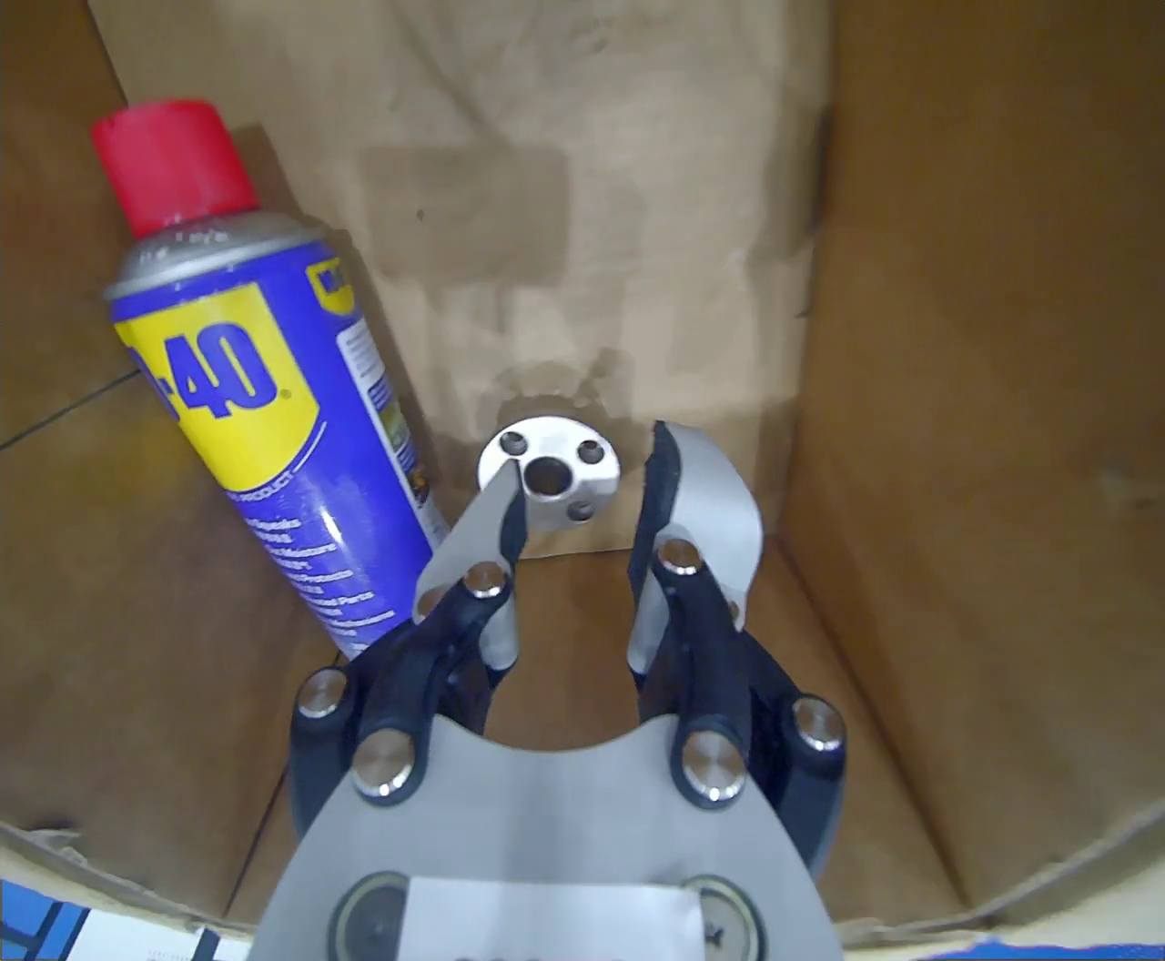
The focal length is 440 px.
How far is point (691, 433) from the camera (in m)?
0.112
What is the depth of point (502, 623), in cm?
8.9
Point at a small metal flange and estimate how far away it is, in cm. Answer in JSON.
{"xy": [548, 439], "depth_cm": 17.4}
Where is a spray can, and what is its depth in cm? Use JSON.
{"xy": [275, 427], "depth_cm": 12.2}
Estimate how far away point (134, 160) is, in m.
0.097
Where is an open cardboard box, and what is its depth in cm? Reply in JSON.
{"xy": [956, 365], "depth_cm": 9.2}
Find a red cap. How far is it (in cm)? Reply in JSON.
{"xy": [173, 165], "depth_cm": 10.0}
